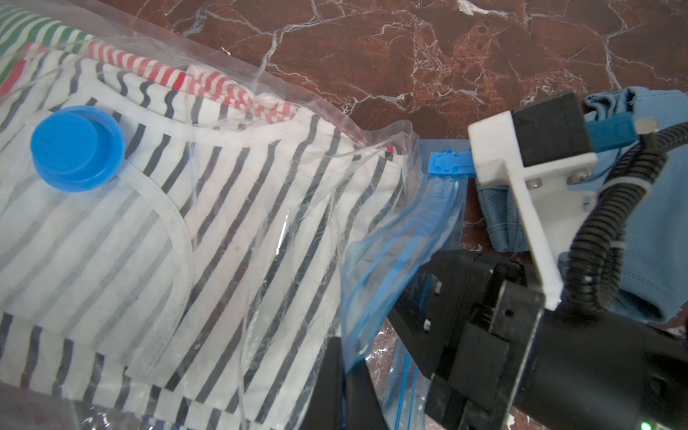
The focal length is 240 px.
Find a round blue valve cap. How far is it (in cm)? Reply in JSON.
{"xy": [76, 148], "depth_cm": 15.4}
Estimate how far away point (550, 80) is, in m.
0.272
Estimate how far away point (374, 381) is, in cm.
17.3
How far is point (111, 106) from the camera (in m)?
0.188
